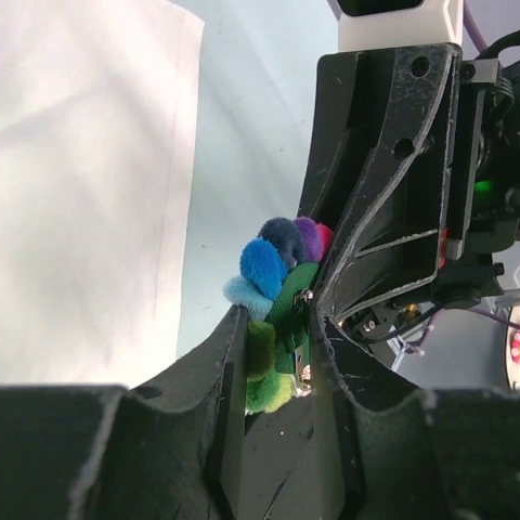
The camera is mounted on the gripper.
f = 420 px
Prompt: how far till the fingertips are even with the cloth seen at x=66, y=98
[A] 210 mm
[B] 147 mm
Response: A

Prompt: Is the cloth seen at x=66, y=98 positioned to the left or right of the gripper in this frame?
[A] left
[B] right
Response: A

